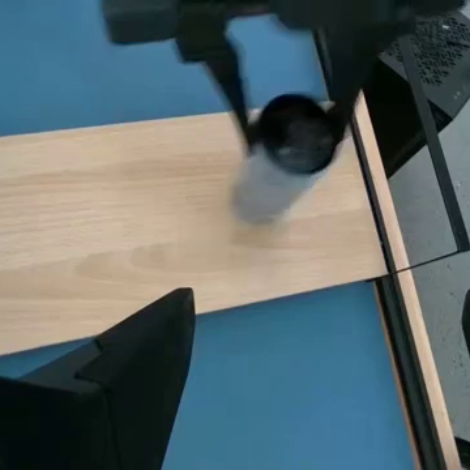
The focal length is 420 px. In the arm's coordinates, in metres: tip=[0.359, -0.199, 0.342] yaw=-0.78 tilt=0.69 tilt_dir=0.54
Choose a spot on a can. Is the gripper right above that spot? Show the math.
Can: at (269, 170)
Going straight down, the gripper lands at: (237, 352)
Offset right in the picture ≈ 0.003 m
Offset up in the picture ≈ 0.110 m
Picture right, in the arm's axes = (cos(yaw), sin(yaw)) = (cos(-0.78), sin(-0.78)) = (0.711, -0.703)
Picture up, in the arm's axes = (-sin(yaw), cos(yaw)) = (0.703, 0.711)
Move = offset right × picture right + offset up × picture up = 0.003 × (0.711, -0.703) + 0.110 × (0.703, 0.711) = (0.079, 0.076) m
Target = tip + move = (0.359, -0.199) + (0.079, 0.076) = (0.438, -0.123) m
Distance to move = √(0.079² + 0.076²) = 0.110 m
Lined up (within 0.02 m)? 0.110 ≥ 0.02, so no
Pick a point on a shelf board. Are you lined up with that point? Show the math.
Shelf board: at (107, 235)
Going straight down, the gripper lands at: (237, 352)
Offset right in the picture ≈ -0.125 m
Offset up in the picture ≈ 0.099 m
Picture right, in the arm's axes = (cos(yaw), sin(yaw)) = (cos(-0.78), sin(-0.78)) = (0.711, -0.703)
Picture up, in the arm's axes = (-sin(yaw), cos(yaw)) = (0.703, 0.711)
Move = offset right × picture right + offset up × picture up = -0.125 × (0.711, -0.703) + 0.099 × (0.703, 0.711) = (-0.019, 0.158) m
Target = tip + move = (0.359, -0.199) + (-0.019, 0.158) = (0.340, -0.041) m
Distance to move = √((-0.019)² + 0.158²) = 0.159 m
Lined up (within 0.02 m)? 0.159 ≥ 0.02, so no
